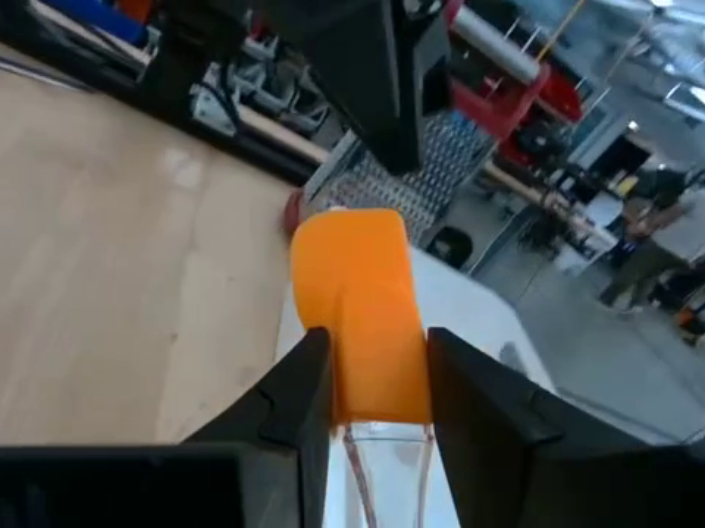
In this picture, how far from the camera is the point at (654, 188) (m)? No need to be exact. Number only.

5.1

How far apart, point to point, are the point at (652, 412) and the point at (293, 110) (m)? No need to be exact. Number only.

3.2

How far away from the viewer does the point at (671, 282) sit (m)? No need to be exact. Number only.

5.3

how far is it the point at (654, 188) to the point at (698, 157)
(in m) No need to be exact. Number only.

0.6

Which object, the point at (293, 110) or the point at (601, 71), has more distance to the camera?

point at (601, 71)

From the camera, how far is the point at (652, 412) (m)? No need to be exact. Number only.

3.4

